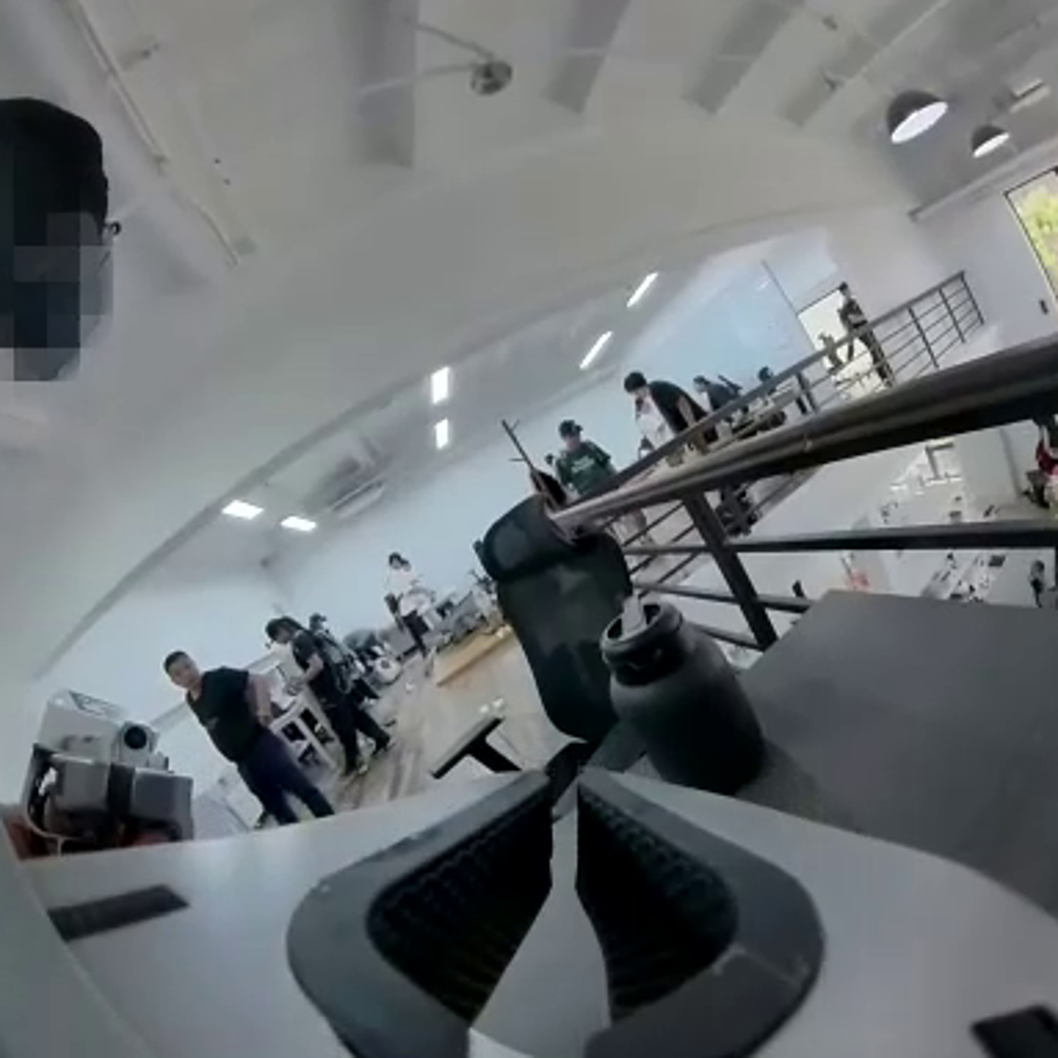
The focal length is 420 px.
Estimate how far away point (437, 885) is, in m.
0.07
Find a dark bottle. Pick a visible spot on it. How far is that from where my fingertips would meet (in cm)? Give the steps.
Where the fingertips would meet: pixel (534, 777), depth ≈ 10.7 cm
Dark bottle: pixel (672, 694), depth ≈ 40.2 cm
Ahead = object depth - fingertip depth = 40.2 - 10.7 = 29.5 cm
Right of the fingertips ≈ 11.9 cm
Down from the fingertips ≈ 6.1 cm
Total distance = √(ahead² + right² + down²) = √(29.5² + 11.9² + 6.1²) = 32.4 cm
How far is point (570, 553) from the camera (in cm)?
102.8
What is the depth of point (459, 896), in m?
0.07
